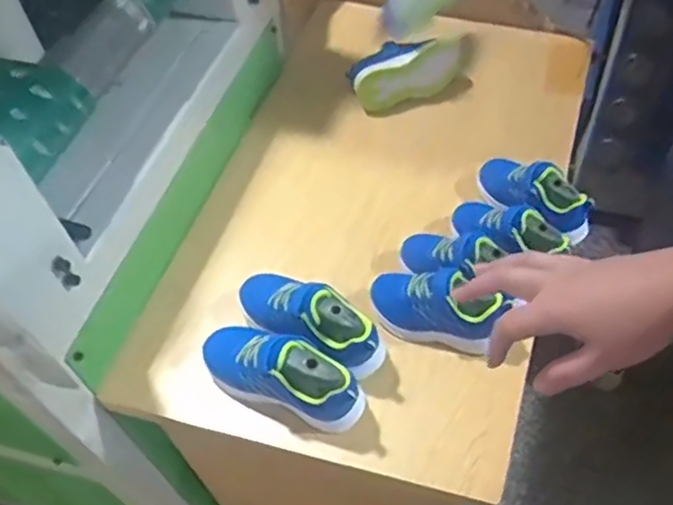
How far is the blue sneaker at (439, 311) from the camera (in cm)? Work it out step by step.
Edges: (372, 282), (506, 313)
True size parallel to the image plane ≈ 16.0 cm
Size in pixels = sqrt((506 - 372)^2 + (313 - 282)^2) = 138 px
Focal length ≈ 670 px
Distance from the camera = focal length * true size / size in pixels = 670 * 16.0 / 138 = 77.7 cm
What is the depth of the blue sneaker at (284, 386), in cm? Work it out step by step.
Edges: (202, 346), (366, 408)
True size parallel to the image plane ≈ 19.1 cm
Size in pixels = sqrt((366 - 202)^2 + (408 - 346)^2) = 175 px
Distance from the camera = focal length * true size / size in pixels = 670 * 19.1 / 175 = 73.1 cm
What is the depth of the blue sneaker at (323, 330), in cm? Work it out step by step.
Edges: (243, 282), (386, 357)
True size parallel to the image plane ≈ 18.4 cm
Size in pixels = sqrt((386 - 243)^2 + (357 - 282)^2) = 161 px
Distance from the camera = focal length * true size / size in pixels = 670 * 18.4 / 161 = 76.6 cm
